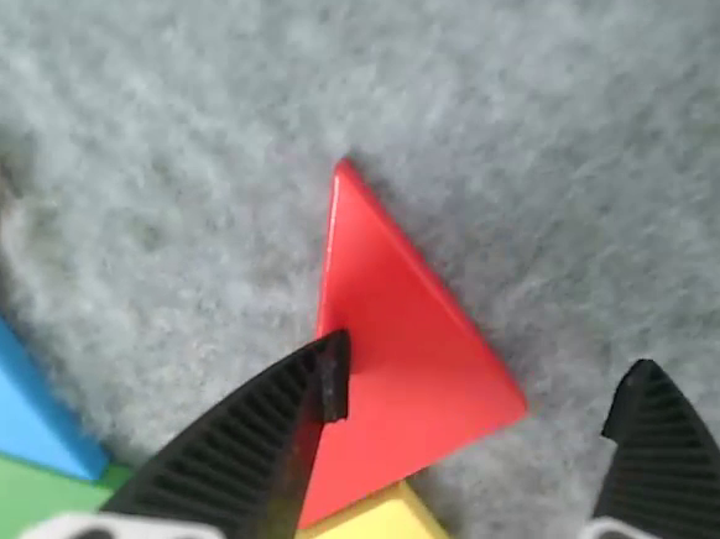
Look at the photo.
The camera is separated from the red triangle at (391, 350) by 0.120 m.
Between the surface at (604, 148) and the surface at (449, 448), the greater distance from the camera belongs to the surface at (449, 448).
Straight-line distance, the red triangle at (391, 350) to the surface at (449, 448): 0.029 m.
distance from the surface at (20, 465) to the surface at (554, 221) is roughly 0.130 m
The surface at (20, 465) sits 0.131 m from the camera.
